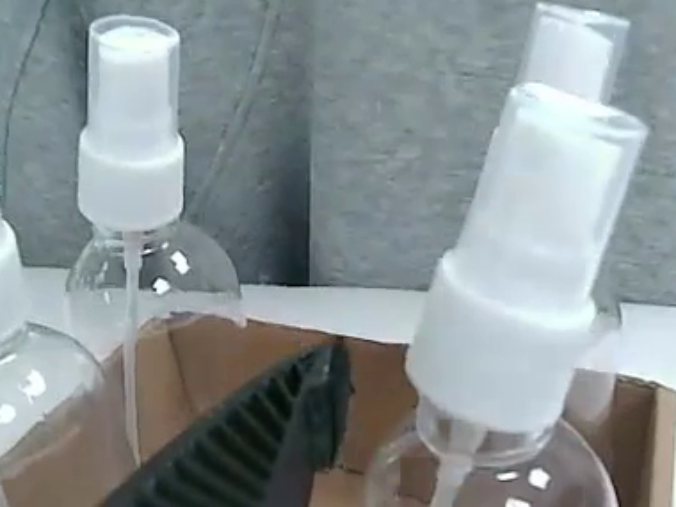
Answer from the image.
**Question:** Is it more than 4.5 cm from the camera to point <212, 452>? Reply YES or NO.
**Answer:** YES

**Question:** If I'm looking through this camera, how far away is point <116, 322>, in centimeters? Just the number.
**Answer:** 20.0

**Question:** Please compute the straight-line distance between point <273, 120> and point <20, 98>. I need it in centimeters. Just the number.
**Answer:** 12.4

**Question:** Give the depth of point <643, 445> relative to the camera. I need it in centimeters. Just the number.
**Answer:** 20.4

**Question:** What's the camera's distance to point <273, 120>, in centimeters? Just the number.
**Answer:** 34.3

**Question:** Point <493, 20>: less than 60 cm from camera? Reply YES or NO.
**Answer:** YES

